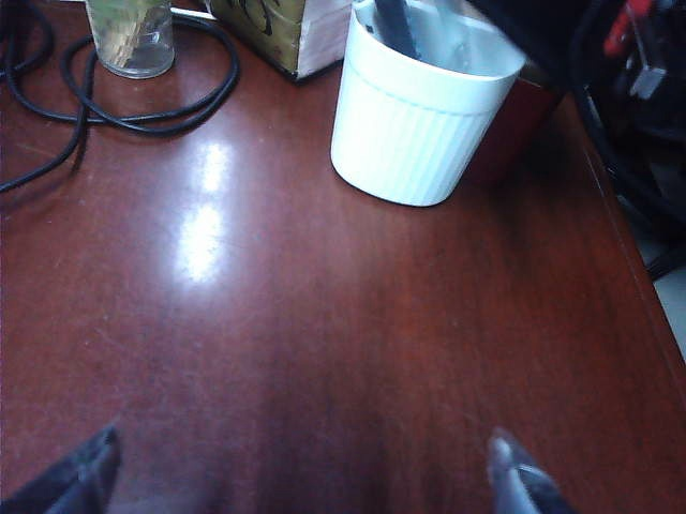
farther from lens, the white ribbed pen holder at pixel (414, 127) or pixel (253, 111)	pixel (253, 111)
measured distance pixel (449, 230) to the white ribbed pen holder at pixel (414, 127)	0.077 metres
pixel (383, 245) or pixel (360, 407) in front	pixel (360, 407)
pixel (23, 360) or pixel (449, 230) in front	pixel (23, 360)
